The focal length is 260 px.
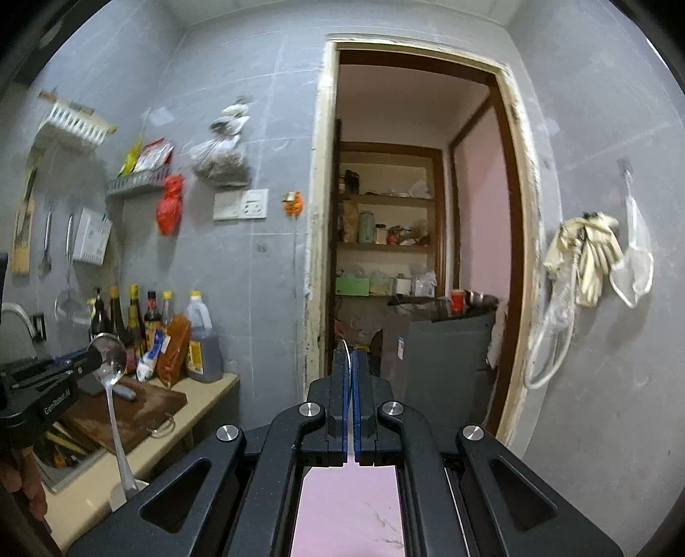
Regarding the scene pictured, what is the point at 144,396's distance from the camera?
43.3 cm

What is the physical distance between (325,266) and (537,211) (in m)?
0.730

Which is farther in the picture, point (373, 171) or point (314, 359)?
point (373, 171)

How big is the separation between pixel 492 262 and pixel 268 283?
45.63 inches

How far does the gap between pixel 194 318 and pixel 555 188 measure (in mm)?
1228

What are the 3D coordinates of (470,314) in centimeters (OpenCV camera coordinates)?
(59.0, 11.9, 112.7)

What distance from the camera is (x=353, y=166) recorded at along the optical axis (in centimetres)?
201.0

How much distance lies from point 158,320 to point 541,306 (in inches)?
48.53

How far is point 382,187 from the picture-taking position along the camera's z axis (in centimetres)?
201.7

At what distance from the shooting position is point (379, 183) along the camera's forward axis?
6.620ft

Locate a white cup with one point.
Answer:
(119, 493)

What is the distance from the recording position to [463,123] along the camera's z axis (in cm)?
139.8

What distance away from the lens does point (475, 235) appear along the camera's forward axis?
147.6 cm

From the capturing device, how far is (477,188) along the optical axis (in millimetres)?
1387

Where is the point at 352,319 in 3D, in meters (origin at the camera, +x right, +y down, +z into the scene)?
(0.059, 0.227, 1.972)

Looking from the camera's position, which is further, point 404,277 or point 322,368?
point 404,277

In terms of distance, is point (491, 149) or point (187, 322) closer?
point (187, 322)

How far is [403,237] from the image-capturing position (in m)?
1.992
